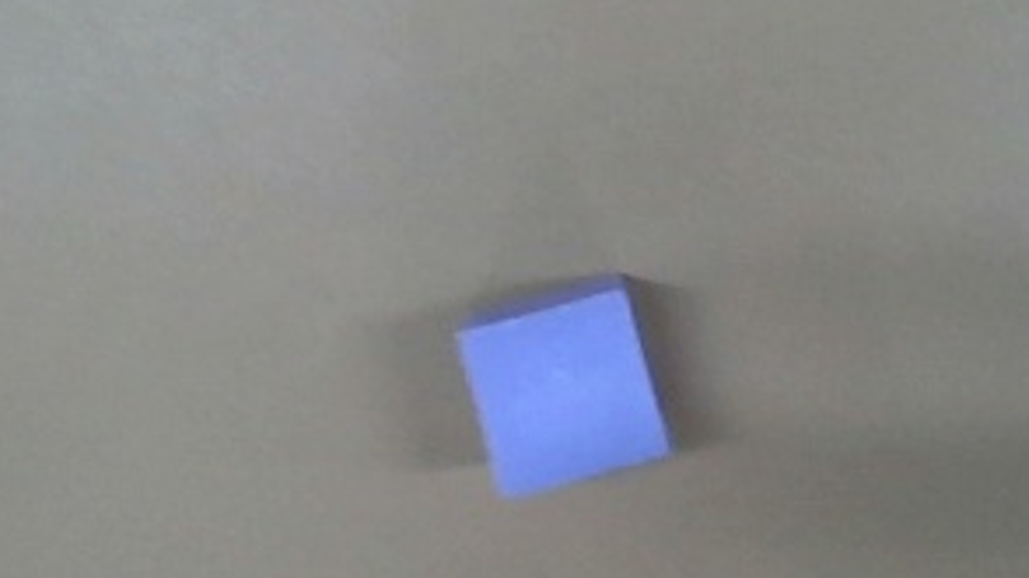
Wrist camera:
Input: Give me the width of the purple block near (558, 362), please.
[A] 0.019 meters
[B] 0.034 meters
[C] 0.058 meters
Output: C
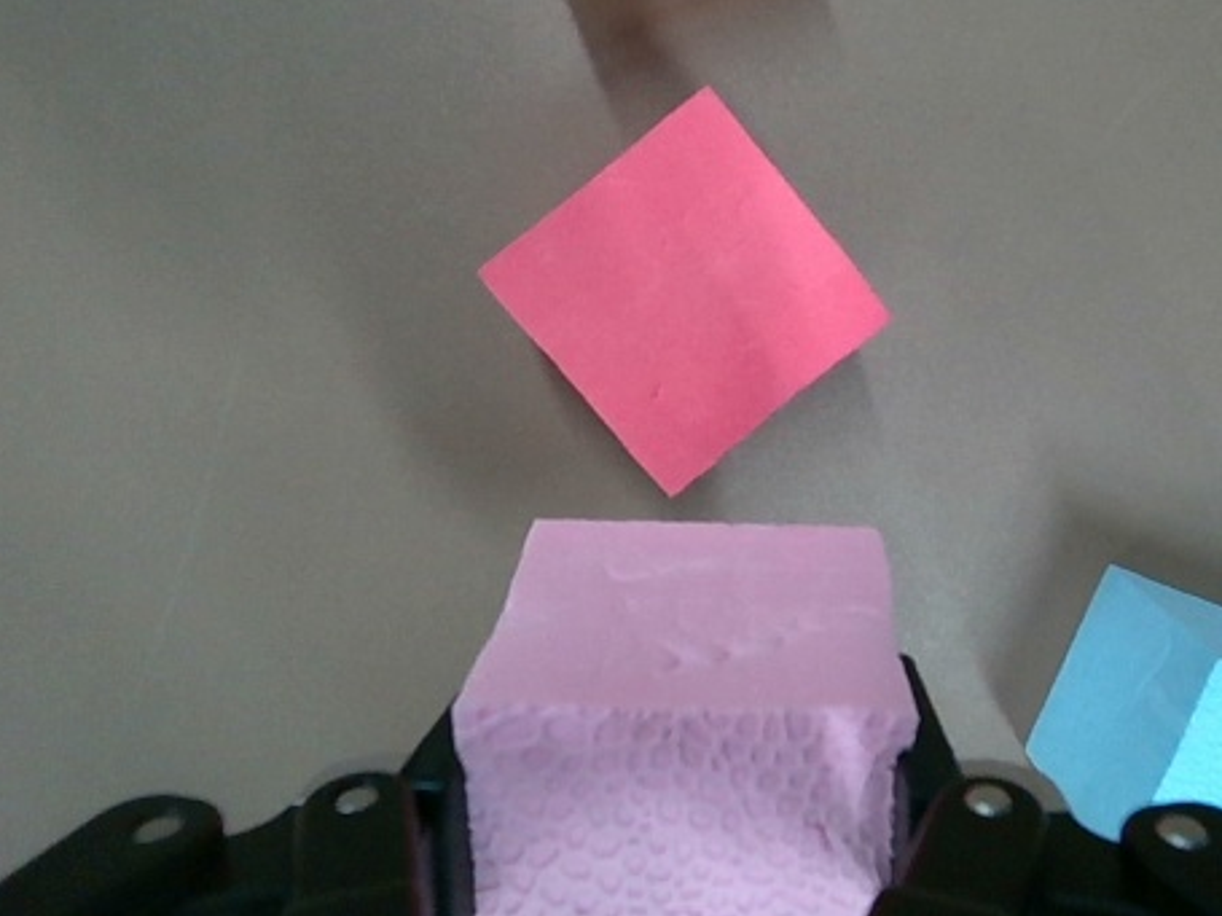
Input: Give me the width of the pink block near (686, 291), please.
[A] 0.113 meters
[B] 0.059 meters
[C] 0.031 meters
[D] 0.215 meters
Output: B
